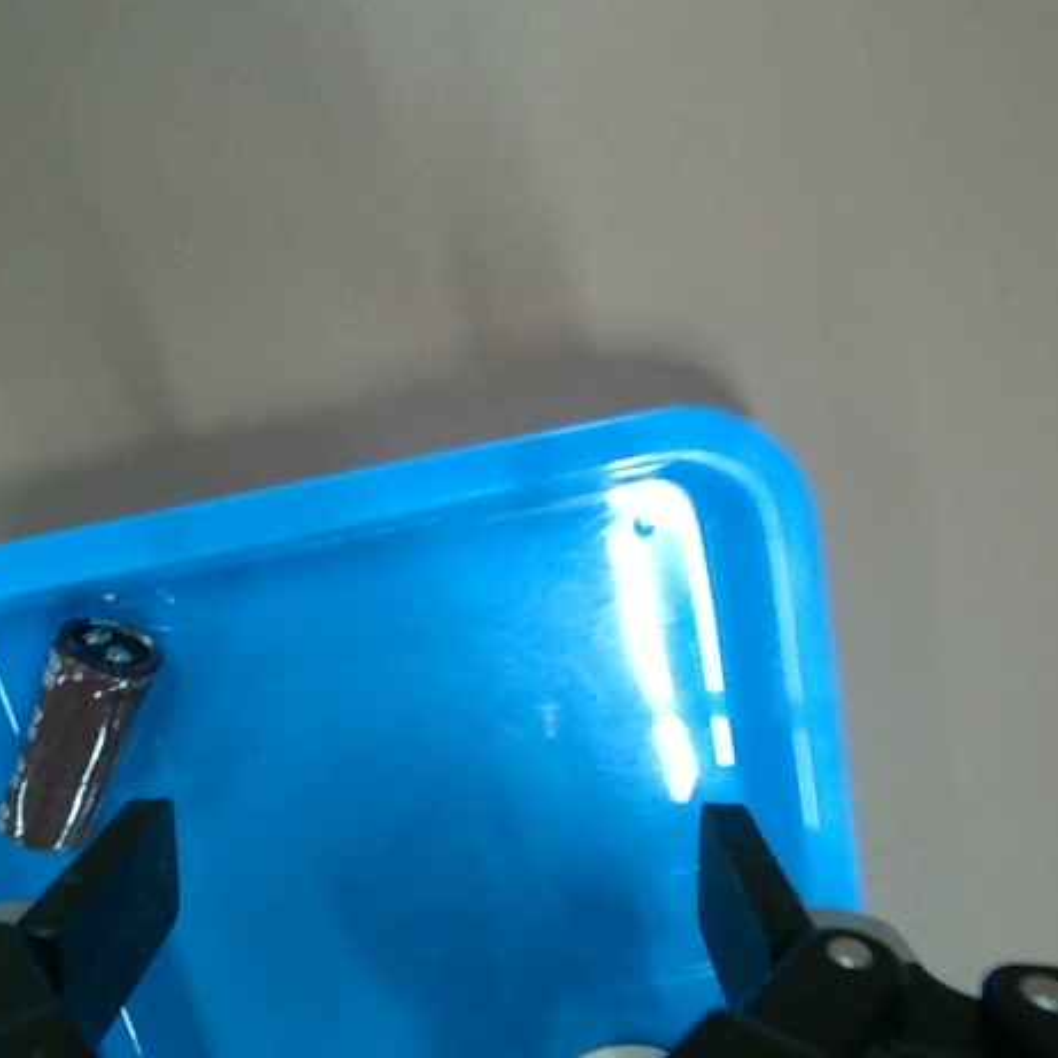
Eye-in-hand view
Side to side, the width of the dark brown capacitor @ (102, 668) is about 24 mm.
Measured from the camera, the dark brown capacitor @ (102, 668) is 236 mm away.
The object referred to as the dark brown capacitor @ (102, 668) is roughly 67 mm long.
